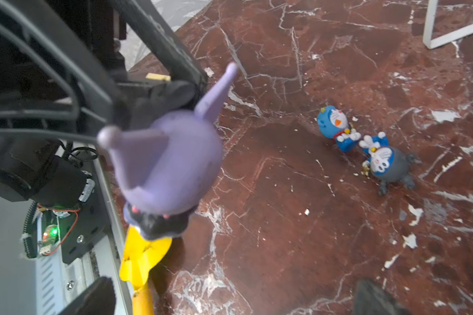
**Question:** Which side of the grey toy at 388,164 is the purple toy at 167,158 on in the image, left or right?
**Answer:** left

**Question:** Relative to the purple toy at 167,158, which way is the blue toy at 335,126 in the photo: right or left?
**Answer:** right

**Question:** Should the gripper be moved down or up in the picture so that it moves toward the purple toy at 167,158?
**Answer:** up

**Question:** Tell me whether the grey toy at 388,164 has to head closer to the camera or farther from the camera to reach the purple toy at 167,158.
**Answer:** closer

